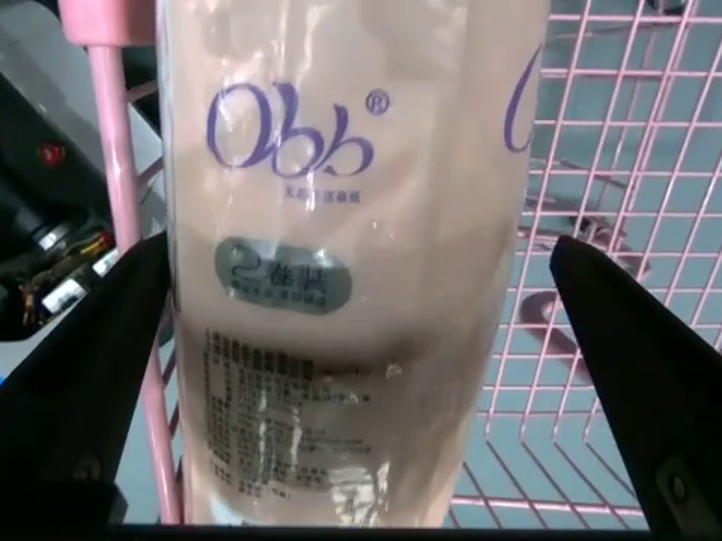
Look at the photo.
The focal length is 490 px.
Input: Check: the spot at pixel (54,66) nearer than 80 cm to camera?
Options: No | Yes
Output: Yes
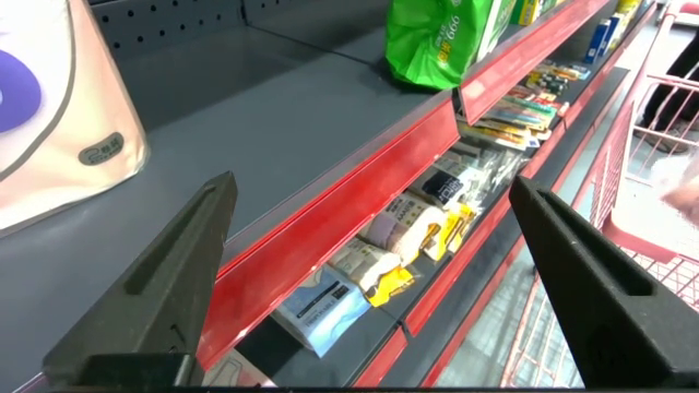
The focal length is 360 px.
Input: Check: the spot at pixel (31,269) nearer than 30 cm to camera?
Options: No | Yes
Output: Yes
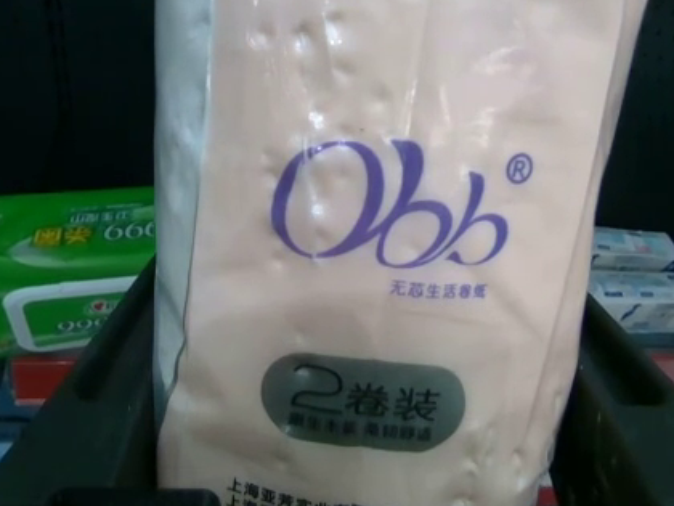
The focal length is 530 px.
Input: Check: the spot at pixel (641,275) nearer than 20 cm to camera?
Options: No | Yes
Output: No
